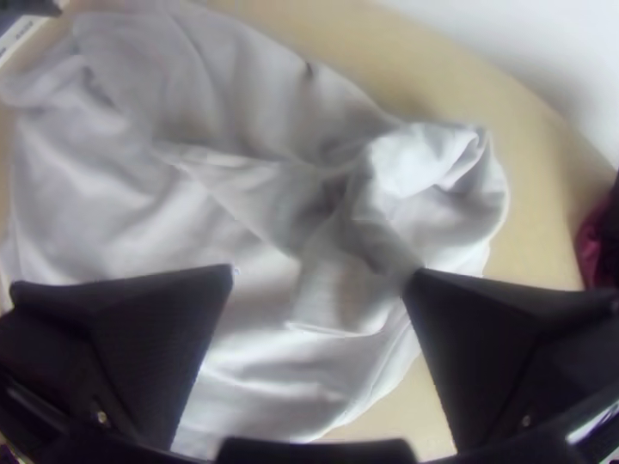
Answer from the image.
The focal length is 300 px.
what is distance of the surface at <464, 81> to the camera
Tell me briefly.

Roughly 26.7 cm from the viewpoint.

what is distance of the surface at <80, 106> to the camera
Tell me briefly.

Roughly 20.9 cm from the viewpoint.

what is distance of the surface at <206, 248> to the camera
Tell me briefly.

Roughly 19.0 cm from the viewpoint.

what is distance of the surface at <125, 117> to the camera
Tell me briefly.

Roughly 21.6 cm from the viewpoint.

what is distance of the surface at <275, 271> to the camera
Tell me briefly.

Roughly 18.3 cm from the viewpoint.

what is distance of the surface at <180, 21> to the camera
Tell me briefly.

Roughly 24.7 cm from the viewpoint.

